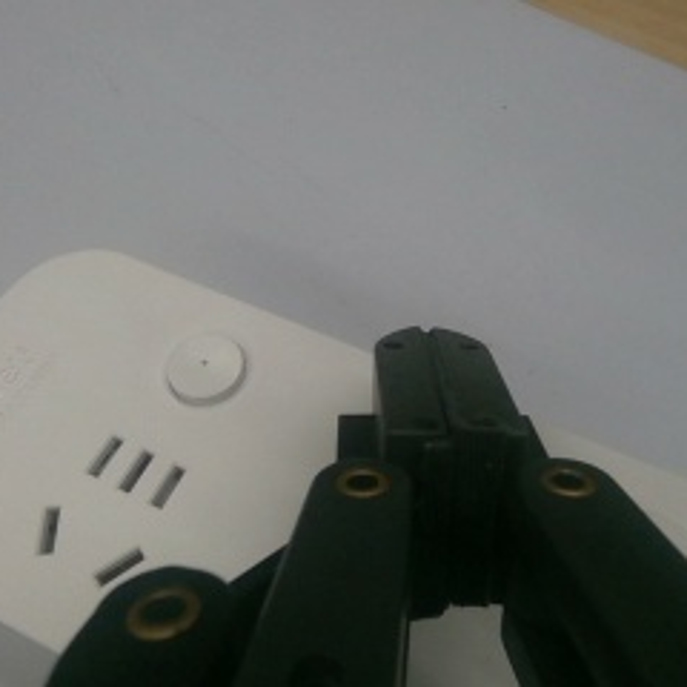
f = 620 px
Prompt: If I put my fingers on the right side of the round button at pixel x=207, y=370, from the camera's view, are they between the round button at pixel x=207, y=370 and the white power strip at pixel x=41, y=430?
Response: No.

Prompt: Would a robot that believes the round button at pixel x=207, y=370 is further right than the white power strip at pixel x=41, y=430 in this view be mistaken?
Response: No.

